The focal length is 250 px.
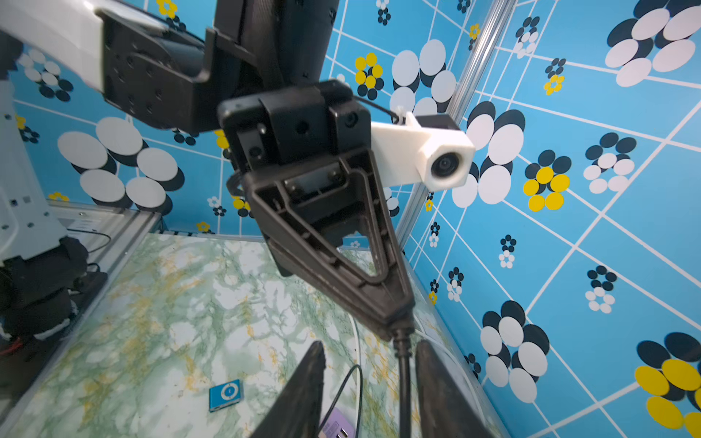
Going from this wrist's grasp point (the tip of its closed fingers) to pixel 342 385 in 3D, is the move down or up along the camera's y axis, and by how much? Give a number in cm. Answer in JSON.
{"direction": "down", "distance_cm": 24.5}

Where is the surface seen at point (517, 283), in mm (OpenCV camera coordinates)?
(329, 138, 526)

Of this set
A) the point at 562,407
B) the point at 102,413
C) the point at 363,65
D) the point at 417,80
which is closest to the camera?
the point at 102,413

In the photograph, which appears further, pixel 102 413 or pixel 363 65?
pixel 363 65

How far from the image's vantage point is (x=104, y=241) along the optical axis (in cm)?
52.3

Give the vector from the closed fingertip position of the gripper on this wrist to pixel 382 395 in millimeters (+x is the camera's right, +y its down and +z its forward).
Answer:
(34, 271, 369)

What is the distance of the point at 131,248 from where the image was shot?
0.530m

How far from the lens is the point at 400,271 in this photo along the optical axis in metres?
0.101

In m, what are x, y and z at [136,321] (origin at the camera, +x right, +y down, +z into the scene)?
(-0.391, 0.171, 0.418)

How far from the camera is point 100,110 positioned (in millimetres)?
512

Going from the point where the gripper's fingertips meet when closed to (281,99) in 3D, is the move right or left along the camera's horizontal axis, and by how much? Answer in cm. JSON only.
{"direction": "left", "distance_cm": 4.0}

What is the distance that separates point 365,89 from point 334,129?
1.935 ft

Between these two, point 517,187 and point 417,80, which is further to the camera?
point 417,80

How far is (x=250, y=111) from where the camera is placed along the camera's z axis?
0.364ft

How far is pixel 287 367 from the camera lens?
44.6cm

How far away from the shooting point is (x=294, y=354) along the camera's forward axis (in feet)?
1.543

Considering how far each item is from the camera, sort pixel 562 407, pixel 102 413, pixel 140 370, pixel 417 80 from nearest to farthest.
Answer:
pixel 102 413, pixel 140 370, pixel 562 407, pixel 417 80

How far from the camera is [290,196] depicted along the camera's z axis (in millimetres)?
116

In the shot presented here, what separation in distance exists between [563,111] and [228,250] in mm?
803

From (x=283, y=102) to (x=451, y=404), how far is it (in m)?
0.124

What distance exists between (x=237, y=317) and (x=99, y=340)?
7.58 inches

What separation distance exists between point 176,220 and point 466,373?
0.818 m

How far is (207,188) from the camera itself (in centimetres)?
64.4

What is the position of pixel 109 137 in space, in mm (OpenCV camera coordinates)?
(-560, -157, 537)

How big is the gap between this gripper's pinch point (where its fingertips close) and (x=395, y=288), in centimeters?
2.6

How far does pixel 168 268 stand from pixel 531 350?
764 mm
